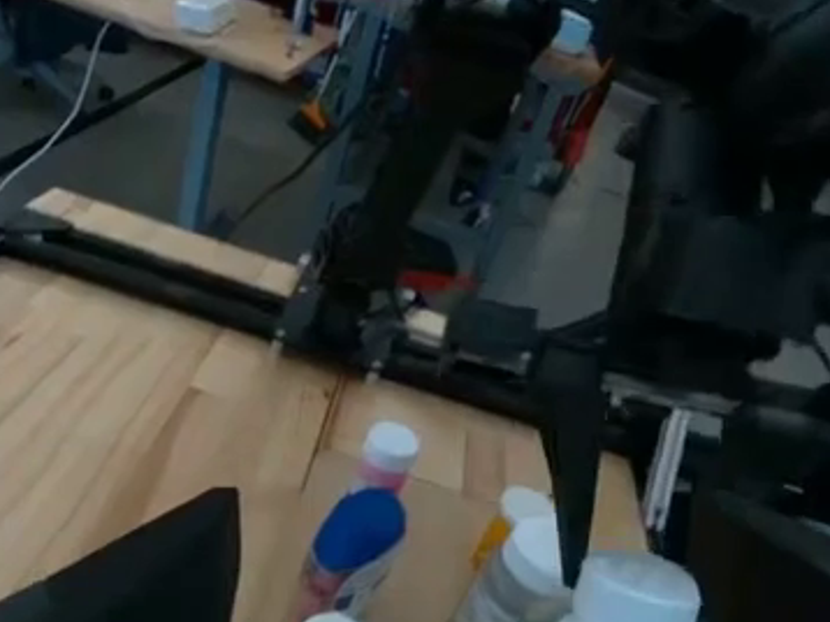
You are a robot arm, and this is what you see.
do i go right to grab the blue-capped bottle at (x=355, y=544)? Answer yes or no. No.
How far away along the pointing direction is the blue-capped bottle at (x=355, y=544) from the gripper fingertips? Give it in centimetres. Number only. 30.1
